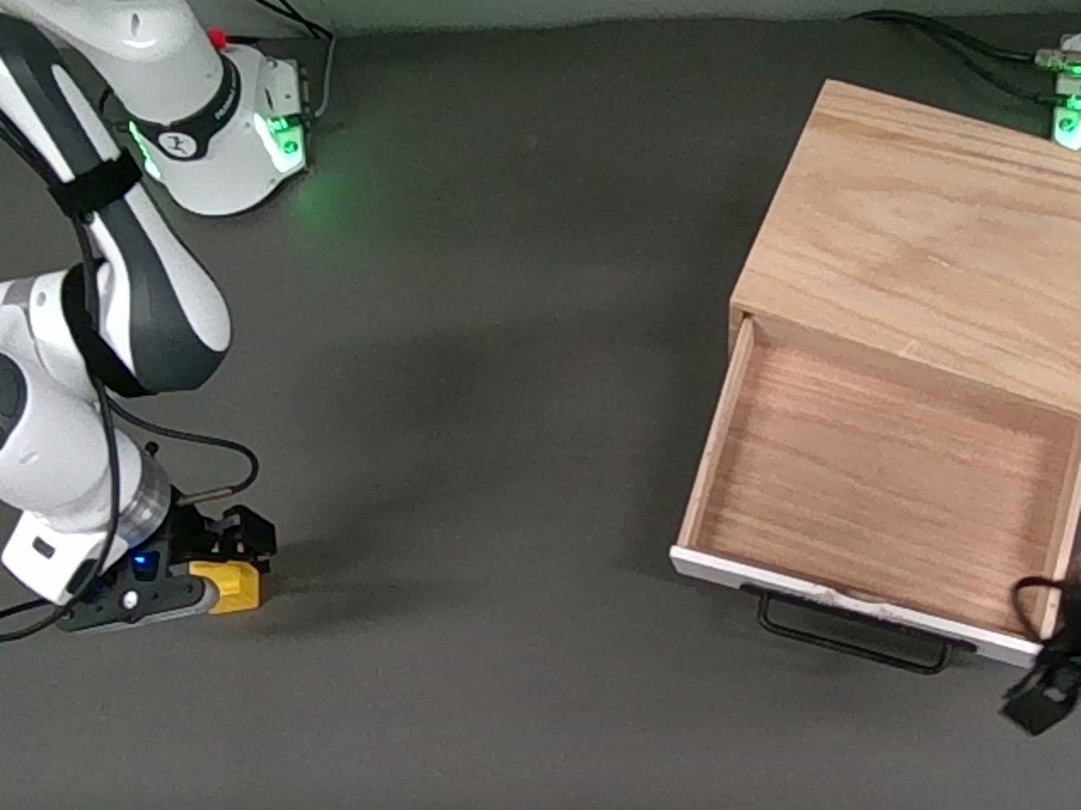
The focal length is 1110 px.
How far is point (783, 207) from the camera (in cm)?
98.7
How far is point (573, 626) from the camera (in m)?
1.083
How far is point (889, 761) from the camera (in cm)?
102.6
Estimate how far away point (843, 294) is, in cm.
95.5
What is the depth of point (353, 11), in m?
1.342
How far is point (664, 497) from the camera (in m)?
1.126
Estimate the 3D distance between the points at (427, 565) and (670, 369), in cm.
32.5
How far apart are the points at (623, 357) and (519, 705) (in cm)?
38.3
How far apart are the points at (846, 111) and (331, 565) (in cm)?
65.9
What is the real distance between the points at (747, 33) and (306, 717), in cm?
92.1
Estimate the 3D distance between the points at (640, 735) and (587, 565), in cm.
17.7
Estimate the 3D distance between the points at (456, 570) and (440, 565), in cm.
1.7
